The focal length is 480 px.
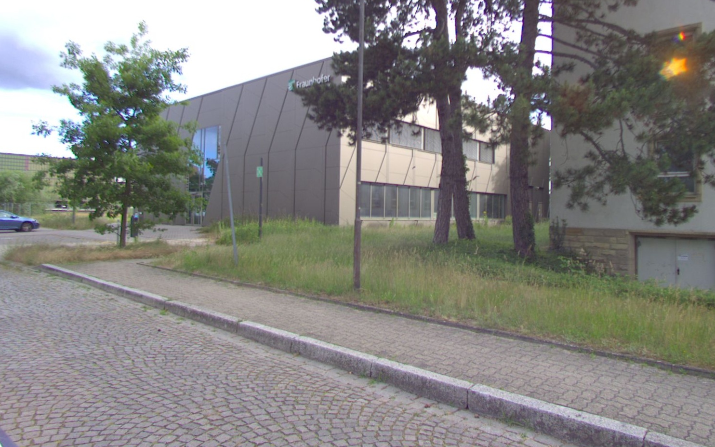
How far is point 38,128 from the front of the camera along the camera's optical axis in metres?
14.7

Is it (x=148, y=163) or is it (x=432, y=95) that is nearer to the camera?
(x=432, y=95)

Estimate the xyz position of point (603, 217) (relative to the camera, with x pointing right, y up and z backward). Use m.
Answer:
(8.90, 0.22, -17.11)

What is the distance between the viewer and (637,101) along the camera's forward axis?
31.5 ft

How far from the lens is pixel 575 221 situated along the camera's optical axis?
1782cm

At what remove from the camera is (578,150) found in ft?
57.9

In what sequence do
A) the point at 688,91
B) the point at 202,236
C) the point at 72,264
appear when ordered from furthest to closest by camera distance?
the point at 202,236 > the point at 72,264 > the point at 688,91

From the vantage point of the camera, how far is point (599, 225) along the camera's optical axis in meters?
17.2

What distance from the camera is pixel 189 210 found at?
16995mm

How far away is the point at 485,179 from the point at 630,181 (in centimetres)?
2943

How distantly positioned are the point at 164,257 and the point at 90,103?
607 centimetres

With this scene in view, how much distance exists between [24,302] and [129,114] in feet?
33.3

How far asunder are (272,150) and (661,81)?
2394cm

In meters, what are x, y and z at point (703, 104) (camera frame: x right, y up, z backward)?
(9.10, 3.03, -12.17)

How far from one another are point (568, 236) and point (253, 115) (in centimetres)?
2201

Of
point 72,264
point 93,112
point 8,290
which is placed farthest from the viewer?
point 93,112

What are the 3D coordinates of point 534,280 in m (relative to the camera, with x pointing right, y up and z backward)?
(3.43, -1.08, -9.29)

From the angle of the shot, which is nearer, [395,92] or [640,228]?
[395,92]

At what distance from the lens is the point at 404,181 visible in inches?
1210

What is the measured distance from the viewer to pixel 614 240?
16.9 metres

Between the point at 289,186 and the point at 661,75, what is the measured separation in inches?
870

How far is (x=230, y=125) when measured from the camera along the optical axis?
34.3m

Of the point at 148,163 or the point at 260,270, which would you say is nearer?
the point at 260,270
